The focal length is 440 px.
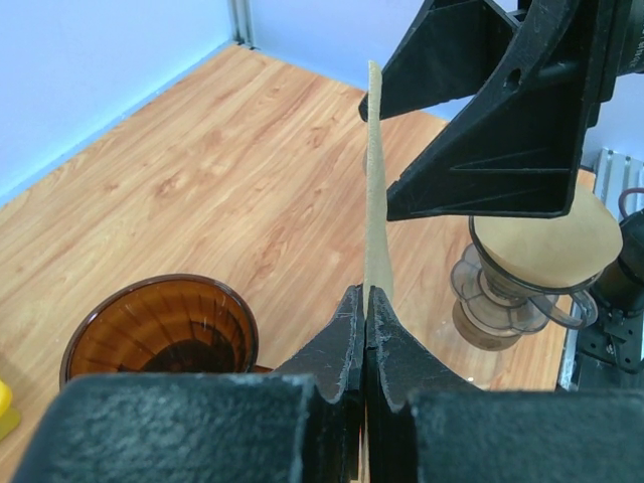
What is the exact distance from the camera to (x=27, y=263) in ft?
1.79

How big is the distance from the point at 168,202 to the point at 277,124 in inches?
8.69

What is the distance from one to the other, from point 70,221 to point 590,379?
65.5cm

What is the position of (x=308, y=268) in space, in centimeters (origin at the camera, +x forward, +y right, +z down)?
(54.6, -1.5, 3.3)

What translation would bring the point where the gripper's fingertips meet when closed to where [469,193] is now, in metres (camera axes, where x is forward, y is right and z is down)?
(0.039, 0.050, -0.040)

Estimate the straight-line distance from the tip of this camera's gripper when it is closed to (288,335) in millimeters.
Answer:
356

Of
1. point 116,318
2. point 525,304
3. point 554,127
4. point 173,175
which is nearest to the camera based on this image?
point 554,127

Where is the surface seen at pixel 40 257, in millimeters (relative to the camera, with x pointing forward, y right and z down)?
(552, -332, 19)

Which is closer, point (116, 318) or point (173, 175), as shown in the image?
point (116, 318)

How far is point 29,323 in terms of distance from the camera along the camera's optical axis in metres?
0.50

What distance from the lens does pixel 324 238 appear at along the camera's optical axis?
0.58 meters

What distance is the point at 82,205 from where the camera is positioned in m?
0.60

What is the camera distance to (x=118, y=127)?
701 millimetres

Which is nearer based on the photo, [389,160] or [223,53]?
[389,160]

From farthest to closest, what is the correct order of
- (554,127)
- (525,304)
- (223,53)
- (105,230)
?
1. (223,53)
2. (105,230)
3. (525,304)
4. (554,127)

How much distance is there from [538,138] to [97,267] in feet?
1.71

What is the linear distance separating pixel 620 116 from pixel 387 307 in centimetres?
73.9

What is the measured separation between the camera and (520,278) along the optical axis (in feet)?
0.94

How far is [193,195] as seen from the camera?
0.62 metres

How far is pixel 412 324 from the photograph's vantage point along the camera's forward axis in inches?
19.64

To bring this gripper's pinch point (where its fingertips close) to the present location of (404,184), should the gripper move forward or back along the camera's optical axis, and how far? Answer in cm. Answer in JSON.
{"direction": "forward", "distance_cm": 3.7}

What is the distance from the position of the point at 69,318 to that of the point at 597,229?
0.52 metres

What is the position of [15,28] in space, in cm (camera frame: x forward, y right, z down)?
(55.6, -36.0, -25.2)

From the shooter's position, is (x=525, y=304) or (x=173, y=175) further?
(x=173, y=175)

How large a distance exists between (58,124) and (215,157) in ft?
0.70

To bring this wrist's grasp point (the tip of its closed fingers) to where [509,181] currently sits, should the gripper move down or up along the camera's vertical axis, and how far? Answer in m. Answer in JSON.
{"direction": "up", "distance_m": 0.045}

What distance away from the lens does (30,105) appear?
0.61m
